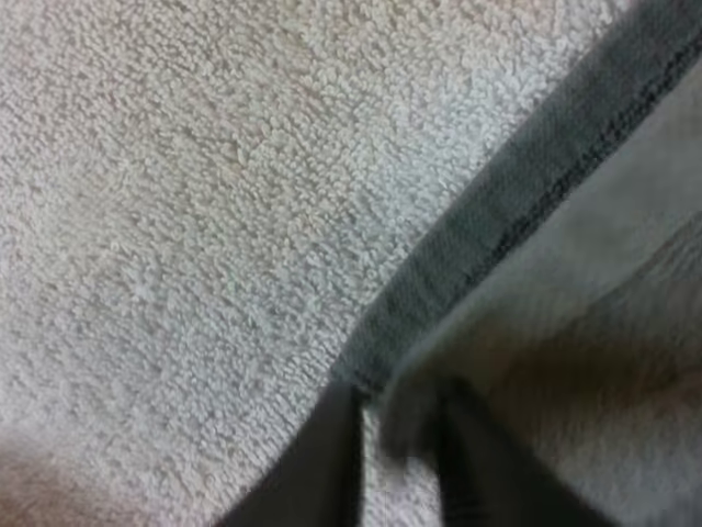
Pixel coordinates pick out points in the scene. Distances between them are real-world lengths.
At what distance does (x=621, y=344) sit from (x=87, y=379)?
121 mm

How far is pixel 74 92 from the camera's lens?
5.76 inches

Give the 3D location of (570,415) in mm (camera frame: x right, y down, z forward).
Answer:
(39, 27, 127)

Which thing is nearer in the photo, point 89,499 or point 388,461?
point 388,461

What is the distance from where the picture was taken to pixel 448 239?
0.129m

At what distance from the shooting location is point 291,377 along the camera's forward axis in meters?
0.154

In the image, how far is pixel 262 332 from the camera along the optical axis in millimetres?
153

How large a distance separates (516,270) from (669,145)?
0.034 metres

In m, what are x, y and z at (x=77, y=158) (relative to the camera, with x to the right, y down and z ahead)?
(-0.064, -0.026, 0.150)

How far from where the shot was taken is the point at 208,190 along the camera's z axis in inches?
5.92

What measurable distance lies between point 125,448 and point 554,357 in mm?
105

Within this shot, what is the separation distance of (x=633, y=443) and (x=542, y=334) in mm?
27

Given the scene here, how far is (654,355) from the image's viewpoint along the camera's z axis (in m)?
0.124

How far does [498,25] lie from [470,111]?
1.7 centimetres

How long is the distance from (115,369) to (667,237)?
124mm

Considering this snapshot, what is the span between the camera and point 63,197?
0.152 metres

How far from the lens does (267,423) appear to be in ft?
0.519

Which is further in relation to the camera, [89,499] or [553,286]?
[89,499]

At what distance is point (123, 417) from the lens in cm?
16.3

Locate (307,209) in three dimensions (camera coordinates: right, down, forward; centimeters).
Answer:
(-1.3, -1.5, 14.9)
